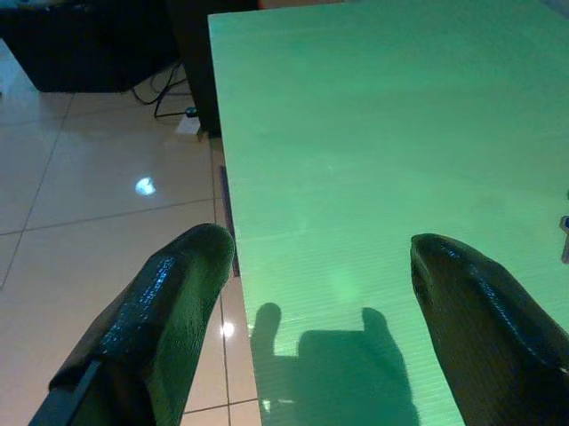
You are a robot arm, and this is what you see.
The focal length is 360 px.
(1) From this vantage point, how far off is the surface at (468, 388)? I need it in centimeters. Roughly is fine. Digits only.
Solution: 7
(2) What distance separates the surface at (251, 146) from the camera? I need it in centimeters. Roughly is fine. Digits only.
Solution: 31
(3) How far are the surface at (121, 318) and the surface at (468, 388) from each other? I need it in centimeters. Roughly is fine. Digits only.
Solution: 7
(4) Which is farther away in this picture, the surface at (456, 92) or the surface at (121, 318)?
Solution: surface at (456, 92)
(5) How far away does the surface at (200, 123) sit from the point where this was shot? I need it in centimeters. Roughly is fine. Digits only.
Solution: 103
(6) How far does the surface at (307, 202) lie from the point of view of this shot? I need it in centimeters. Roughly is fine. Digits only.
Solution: 27
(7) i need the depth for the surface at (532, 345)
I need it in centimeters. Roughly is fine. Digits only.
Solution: 6
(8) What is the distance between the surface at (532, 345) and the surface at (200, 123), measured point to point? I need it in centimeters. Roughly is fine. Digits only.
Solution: 106
